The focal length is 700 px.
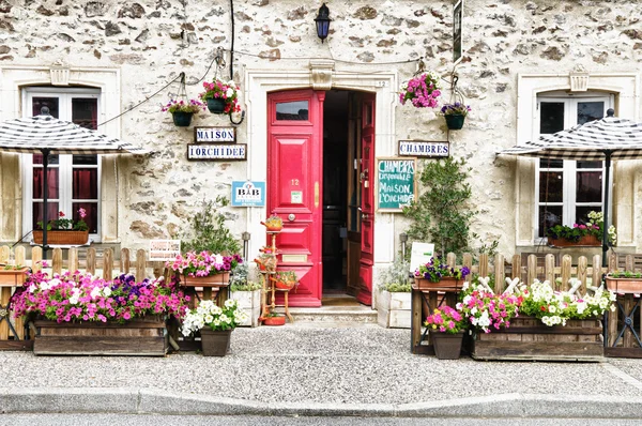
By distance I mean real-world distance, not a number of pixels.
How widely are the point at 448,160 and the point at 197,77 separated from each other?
10.9 feet

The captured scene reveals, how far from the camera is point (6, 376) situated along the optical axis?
573 cm

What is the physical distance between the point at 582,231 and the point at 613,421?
13.2 ft

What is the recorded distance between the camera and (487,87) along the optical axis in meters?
8.95

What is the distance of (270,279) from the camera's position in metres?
8.59

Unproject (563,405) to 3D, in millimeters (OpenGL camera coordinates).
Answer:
(1816, -1440, -5281)

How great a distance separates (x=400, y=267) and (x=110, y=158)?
3857 mm

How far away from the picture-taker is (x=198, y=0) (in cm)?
877

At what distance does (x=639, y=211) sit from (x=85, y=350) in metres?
6.79

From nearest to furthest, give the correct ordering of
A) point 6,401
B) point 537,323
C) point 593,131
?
point 6,401 → point 537,323 → point 593,131

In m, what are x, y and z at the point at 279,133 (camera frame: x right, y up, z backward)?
(-0.52, 1.01, -8.95)

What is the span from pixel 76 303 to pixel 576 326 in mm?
4588

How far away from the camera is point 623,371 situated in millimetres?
6285

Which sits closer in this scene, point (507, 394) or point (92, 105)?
point (507, 394)

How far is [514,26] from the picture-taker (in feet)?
29.4

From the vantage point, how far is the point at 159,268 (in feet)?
23.3

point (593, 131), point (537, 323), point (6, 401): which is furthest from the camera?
point (593, 131)

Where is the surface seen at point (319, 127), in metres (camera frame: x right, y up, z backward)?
(-0.02, 1.08, -8.98)

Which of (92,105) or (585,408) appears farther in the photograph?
(92,105)

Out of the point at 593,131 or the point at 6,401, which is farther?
the point at 593,131

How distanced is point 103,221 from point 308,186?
2.61 metres

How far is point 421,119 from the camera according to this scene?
8930mm

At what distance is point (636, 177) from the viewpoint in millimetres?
8883
